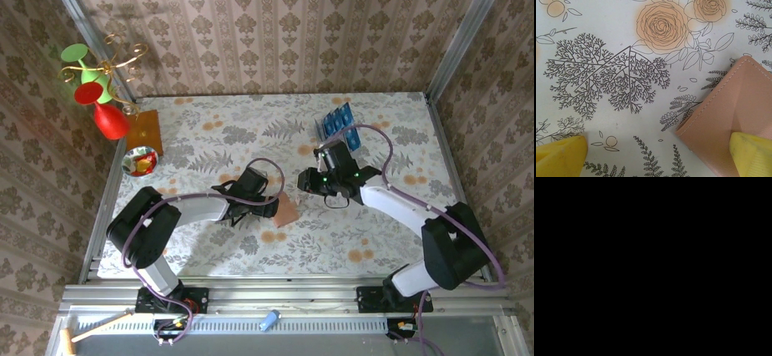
To grab the card holder near <731, 111>, do I steer left or right? Tell me briefly.
Answer:
Right, I think.
In gripper-forward terms, how far away is the card holder near <731, 111> from the tips? (Unit: m) No need to be exact. Tell me briefly.
Answer:
0.01 m in the pointing direction.
